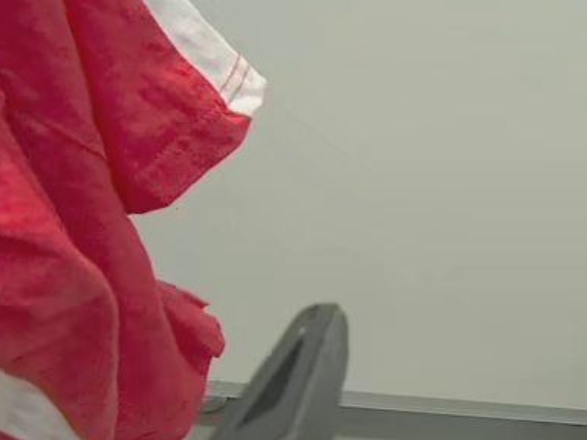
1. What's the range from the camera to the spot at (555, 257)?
0.698 m
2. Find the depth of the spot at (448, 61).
0.666 m
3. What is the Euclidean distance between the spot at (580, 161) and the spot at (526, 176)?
0.051 m
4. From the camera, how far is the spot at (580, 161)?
0.659 m
